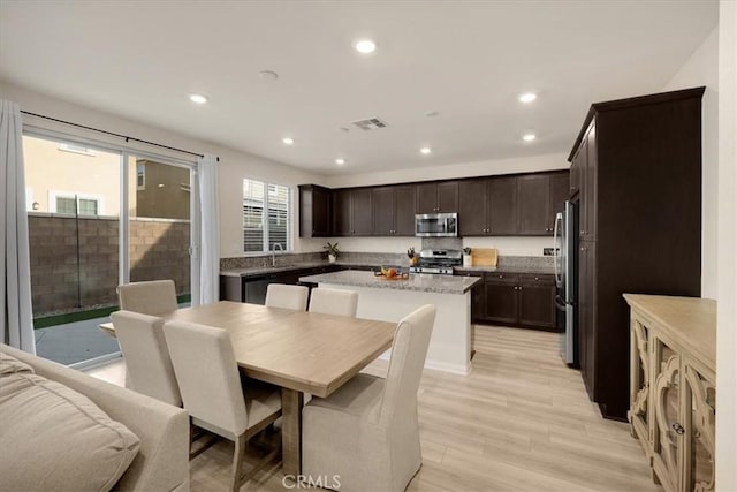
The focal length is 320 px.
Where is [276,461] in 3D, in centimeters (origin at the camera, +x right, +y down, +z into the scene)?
(-54, 127, 192)

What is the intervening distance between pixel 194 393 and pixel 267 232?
4105 millimetres

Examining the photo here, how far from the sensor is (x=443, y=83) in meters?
2.73

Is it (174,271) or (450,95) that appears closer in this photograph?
(450,95)

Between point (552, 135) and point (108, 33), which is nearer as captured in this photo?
point (108, 33)

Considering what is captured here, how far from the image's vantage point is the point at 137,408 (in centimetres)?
95

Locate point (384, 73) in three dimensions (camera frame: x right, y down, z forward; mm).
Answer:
(123, -1368, 2564)

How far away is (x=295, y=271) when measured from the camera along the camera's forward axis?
16.8 ft

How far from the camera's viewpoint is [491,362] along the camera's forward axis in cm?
345

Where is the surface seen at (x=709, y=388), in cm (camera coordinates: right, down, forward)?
(123, 52, 117)

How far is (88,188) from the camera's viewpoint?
3463 mm

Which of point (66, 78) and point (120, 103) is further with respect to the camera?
point (120, 103)

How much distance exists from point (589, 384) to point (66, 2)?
4.29m

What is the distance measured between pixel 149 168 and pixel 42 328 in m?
2.03

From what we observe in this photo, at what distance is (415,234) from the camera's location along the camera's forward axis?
579 cm

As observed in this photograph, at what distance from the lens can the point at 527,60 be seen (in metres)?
2.36

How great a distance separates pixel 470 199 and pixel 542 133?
1.58 meters

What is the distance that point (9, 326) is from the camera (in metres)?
2.64

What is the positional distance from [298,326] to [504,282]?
361 centimetres

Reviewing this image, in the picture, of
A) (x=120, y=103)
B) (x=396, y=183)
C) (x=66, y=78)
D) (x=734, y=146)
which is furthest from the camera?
(x=396, y=183)

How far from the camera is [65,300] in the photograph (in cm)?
334

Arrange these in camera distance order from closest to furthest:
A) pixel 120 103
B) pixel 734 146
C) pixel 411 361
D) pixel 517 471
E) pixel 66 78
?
pixel 734 146 → pixel 411 361 → pixel 517 471 → pixel 66 78 → pixel 120 103

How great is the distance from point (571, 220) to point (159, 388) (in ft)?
11.6
